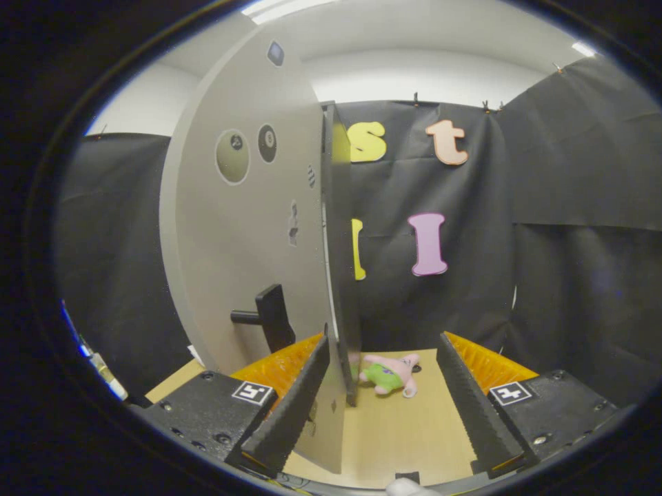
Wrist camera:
How far into the scene is the surface at (394, 234), counting from the camera? Use a full sentence.
The distance from the camera to the surface at (394, 234) is 39.1 inches.
Say the depth of the surface at (490, 302). Use a full sentence.
Relative to the camera, the surface at (490, 302) sits at a depth of 35.0 inches.
Which one is deeper in the image, the surface at (551, 356) or the surface at (517, 153)? Use a full sentence.
Of the surface at (517, 153) and the surface at (551, 356), the one with the larger depth is the surface at (517, 153).
how far away is the surface at (363, 268) from the camera in this shot
Use a full sentence.
The camera sees the surface at (363, 268) at a depth of 40.8 inches.
What's the extra depth of the surface at (538, 262) beyond the surface at (308, 227)? Use a full sentence.
The range offset of the surface at (538, 262) beyond the surface at (308, 227) is 9.9 inches.
